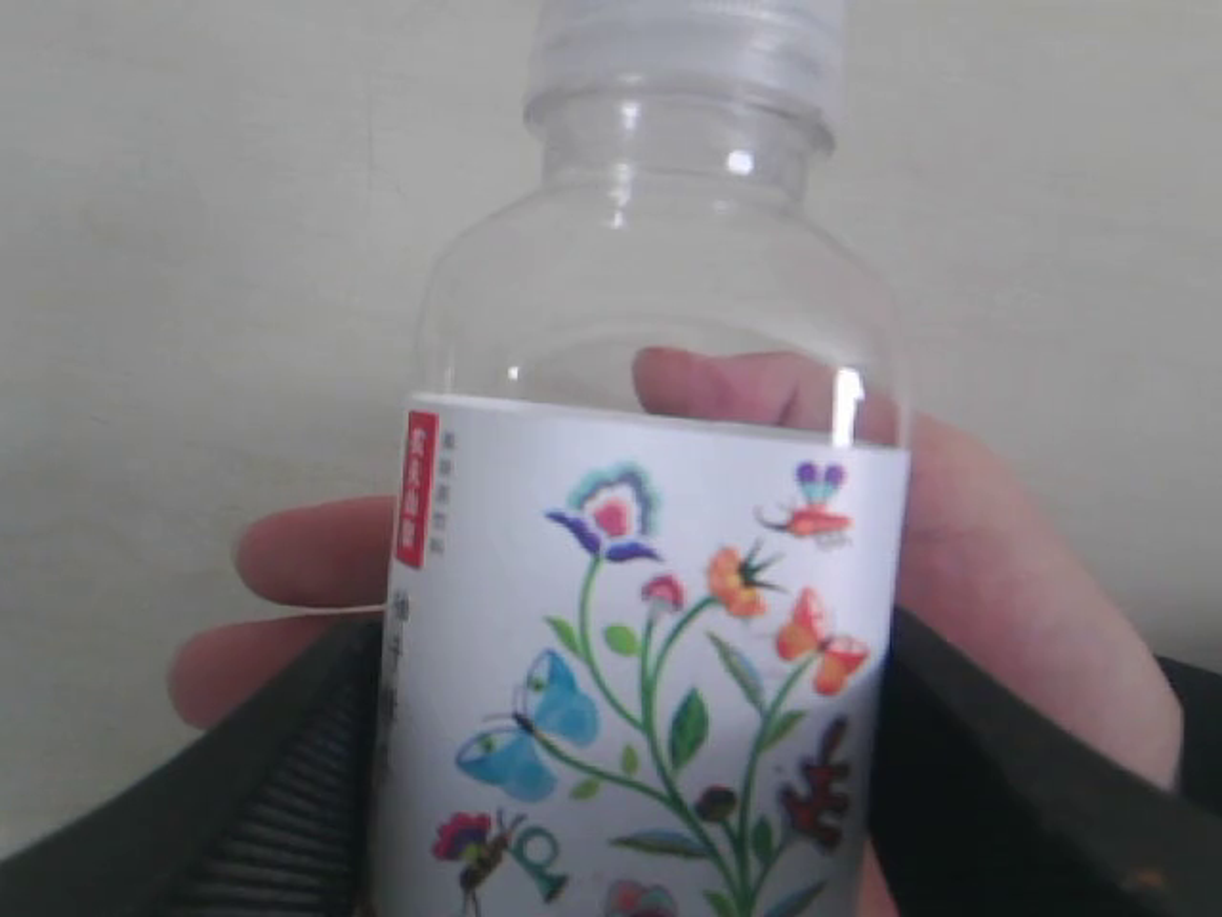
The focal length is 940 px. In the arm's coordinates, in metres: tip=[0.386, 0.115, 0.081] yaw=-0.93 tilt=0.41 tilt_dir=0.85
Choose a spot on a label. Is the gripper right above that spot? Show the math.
Label: pixel (650, 633)
Where the gripper would land: (620, 687)
Offset right in the picture ≈ 0.005 m
Offset up in the picture ≈ 0.013 m
Picture right, in the arm's axes = (cos(yaw), sin(yaw)) = (cos(-0.93), sin(-0.93)) = (0.598, -0.802)
Picture up, in the arm's axes = (-sin(yaw), cos(yaw)) = (0.802, 0.598)
Move = offset right · picture right + offset up · picture up = 0.005 · (0.598, -0.802) + 0.013 · (0.802, 0.598) = (0.013, 0.004) m
Goal = tip + move = (0.386, 0.115) + (0.013, 0.004) = (0.399, 0.119) m
Distance to move = √(0.013² + 0.004²) = 0.014 m
Lined up (within 0.02 m)? 0.014 < 0.02, so yes
